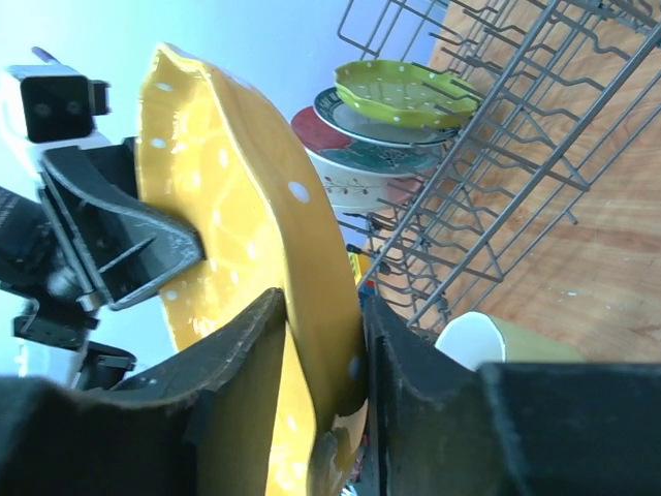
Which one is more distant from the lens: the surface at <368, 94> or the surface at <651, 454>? The surface at <368, 94> is further.
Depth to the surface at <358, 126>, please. Its depth is about 56.2 centimetres.
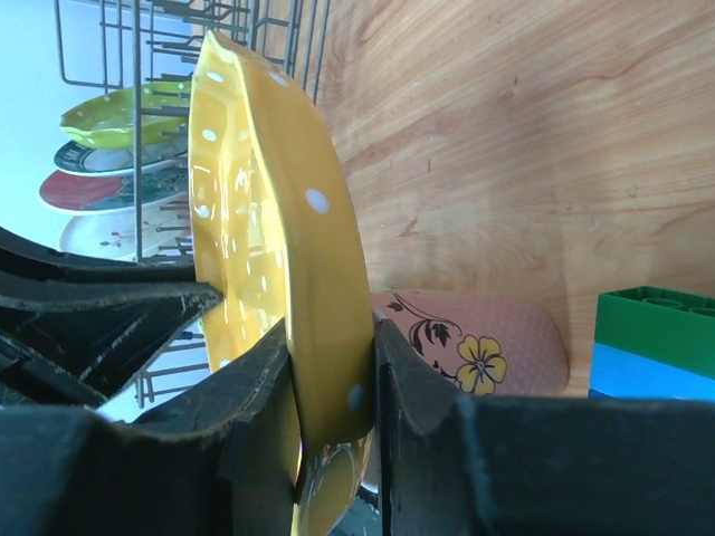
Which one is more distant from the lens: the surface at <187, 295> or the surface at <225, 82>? The surface at <187, 295> is further.
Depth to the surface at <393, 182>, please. Its depth is about 34.7 centimetres.
